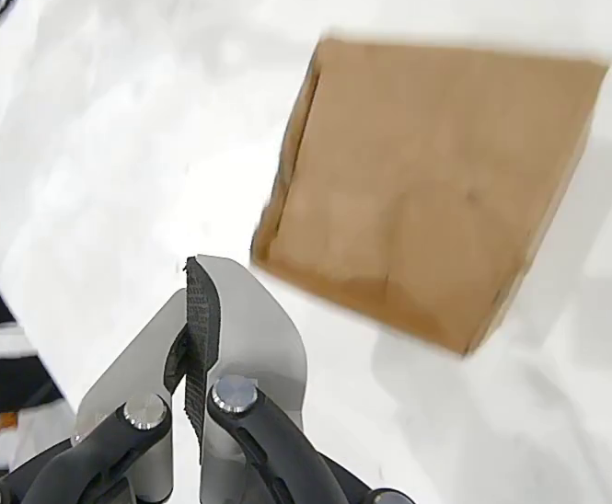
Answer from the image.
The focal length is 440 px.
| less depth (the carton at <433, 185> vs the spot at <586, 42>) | The carton at <433, 185> |
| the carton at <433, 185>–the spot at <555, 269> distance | 8.3 centimeters |
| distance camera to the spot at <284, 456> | 7.2 centimeters |
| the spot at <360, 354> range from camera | 22.5 centimeters |
